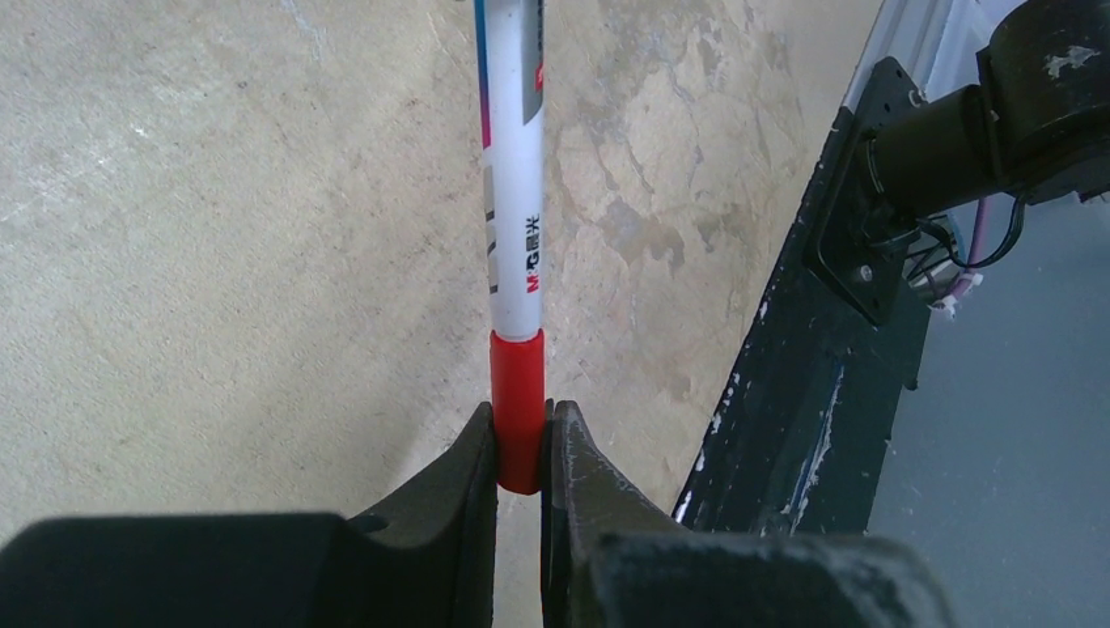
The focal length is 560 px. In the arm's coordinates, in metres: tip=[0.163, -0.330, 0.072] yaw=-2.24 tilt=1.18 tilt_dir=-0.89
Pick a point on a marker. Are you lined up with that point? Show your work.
Marker: pixel (521, 258)
Where the gripper would land if lowered straight down: (462, 428)
Error right in the image ~ -0.028 m (measured parallel to the ground, though from here the point appears right of the landing spot)
Error up in the image ~ 0.019 m
Image right, in the arm's axes = (cos(yaw), sin(yaw)) = (cos(-2.24), sin(-2.24)) = (-0.620, -0.784)
Image up, in the arm's axes = (-sin(yaw), cos(yaw)) = (0.784, -0.620)
Move = error right * image right + error up * image up = -0.028 * (-0.620, -0.784) + 0.019 * (0.784, -0.620) = (0.032, 0.010) m
Target = tip + move = (0.163, -0.330) + (0.032, 0.010) = (0.195, -0.320) m
Length of the move = sqrt(0.032**2 + 0.010**2) = 0.034 m
Lined up (within 0.02 m)? 0.034 >= 0.02, so no
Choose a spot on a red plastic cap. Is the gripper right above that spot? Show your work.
Red plastic cap: pixel (515, 356)
Where the gripper would land if lowered straight down: (462, 428)
Error right in the image ~ -0.022 m (measured parallel to the ground, though from here the point appears right of the landing spot)
Error up in the image ~ 0.005 m
Image right, in the arm's axes = (cos(yaw), sin(yaw)) = (cos(-2.24), sin(-2.24)) = (-0.620, -0.784)
Image up, in the arm's axes = (-sin(yaw), cos(yaw)) = (0.784, -0.620)
Move = error right * image right + error up * image up = -0.022 * (-0.620, -0.784) + 0.005 * (0.784, -0.620) = (0.018, 0.014) m
Target = tip + move = (0.163, -0.330) + (0.018, 0.014) = (0.181, -0.316) m
Length of the move = sqrt(0.018**2 + 0.014**2) = 0.023 m
Lined up (within 0.02 m)? 0.023 >= 0.02, so no
